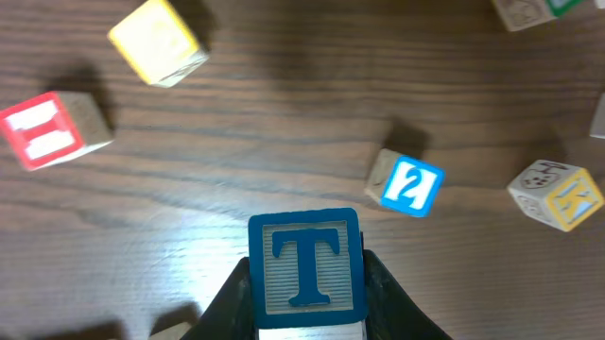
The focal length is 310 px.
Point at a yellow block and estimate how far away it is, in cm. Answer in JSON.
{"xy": [574, 201], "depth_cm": 18.3}
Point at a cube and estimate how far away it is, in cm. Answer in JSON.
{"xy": [555, 193], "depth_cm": 18.1}
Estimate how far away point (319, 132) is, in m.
0.191
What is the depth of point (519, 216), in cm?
21.6
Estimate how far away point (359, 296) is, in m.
0.081
